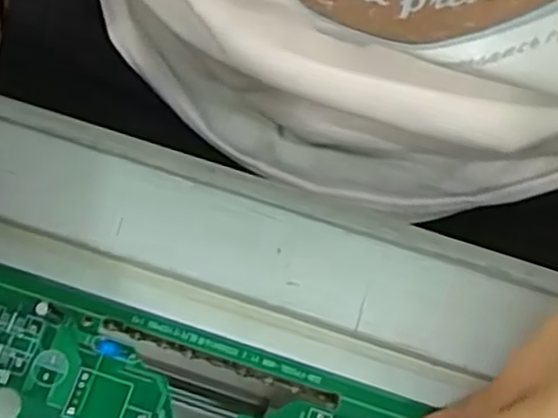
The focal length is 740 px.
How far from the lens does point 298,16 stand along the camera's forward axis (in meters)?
0.28

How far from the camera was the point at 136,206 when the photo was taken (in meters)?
0.21

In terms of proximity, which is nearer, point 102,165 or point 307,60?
point 102,165

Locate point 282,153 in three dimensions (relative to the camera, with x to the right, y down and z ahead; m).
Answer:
(0.002, -0.026, 0.353)

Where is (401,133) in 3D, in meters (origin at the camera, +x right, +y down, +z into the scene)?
(0.050, -0.030, 0.303)

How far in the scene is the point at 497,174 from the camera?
345 mm

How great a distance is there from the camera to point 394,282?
0.21 metres

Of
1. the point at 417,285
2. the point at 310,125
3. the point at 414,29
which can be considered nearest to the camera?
the point at 417,285

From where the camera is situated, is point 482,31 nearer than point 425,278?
No

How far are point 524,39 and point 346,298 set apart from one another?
3.91 inches

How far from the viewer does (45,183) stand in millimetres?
215

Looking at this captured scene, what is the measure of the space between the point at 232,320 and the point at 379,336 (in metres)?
0.04

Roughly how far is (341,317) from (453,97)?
4.36 inches

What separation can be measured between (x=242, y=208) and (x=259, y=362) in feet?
0.15

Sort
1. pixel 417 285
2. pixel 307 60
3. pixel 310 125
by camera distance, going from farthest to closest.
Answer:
pixel 310 125 > pixel 307 60 > pixel 417 285

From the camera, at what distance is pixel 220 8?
10.95 inches

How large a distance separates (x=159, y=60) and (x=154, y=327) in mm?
195

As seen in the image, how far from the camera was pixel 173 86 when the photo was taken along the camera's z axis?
0.37 m

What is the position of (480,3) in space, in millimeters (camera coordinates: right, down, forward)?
(59, -60, 222)

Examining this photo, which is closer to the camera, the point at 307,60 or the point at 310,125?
the point at 307,60

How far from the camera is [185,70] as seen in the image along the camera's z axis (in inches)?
14.23

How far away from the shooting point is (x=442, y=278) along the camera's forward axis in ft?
0.69

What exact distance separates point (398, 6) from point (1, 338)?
0.494ft
